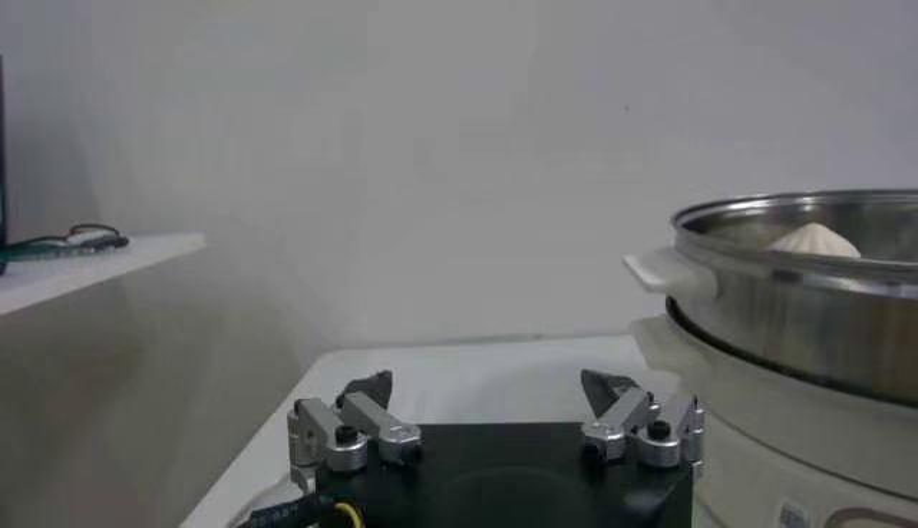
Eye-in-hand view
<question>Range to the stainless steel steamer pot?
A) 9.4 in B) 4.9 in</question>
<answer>A</answer>
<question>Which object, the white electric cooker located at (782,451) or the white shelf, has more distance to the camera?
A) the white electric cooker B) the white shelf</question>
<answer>B</answer>
